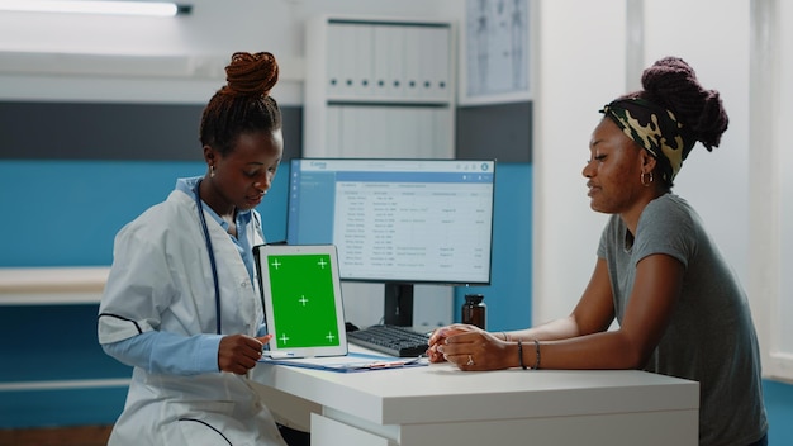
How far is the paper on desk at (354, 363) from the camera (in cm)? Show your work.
Edges: (260, 361), (427, 363)
Real span ≈ 30.2 cm
Apparent span = √((427 - 260)² + (363 - 361)²) = 167 px
Focal length ≈ 1130 px
Distance = focal length × real span / apparent span = 1130 × 30.2 / 167 = 204.3 cm
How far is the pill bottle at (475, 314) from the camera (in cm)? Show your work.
Edges: (480, 294), (480, 328)
Real span ≈ 7.4 cm
Apparent span = 328 - 294 = 34 px
Distance = focal length × real span / apparent span = 1130 × 7.4 / 34 = 245.9 cm
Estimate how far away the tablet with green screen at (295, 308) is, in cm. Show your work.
Edges: (301, 245), (301, 357)
Real span ≈ 21.1 cm
Apparent span = 357 - 245 = 112 px
Distance = focal length × real span / apparent span = 1130 × 21.1 / 112 = 212.9 cm
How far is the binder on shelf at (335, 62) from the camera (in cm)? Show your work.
Edges: (333, 25), (333, 97)
Real span ≈ 26.8 cm
Apparent span = 97 - 25 = 72 px
Distance = focal length × real span / apparent span = 1130 × 26.8 / 72 = 420.6 cm
